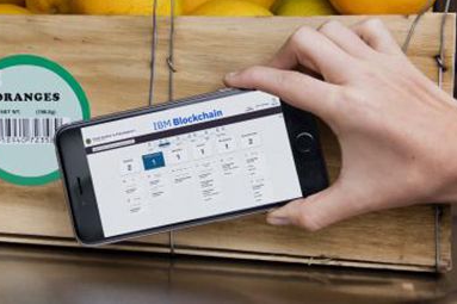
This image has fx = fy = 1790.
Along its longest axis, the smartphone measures 14.2 centimeters.
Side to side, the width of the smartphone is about 6.8 centimeters.
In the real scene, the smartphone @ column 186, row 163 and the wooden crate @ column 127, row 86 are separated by 7.4 centimeters, point to point.
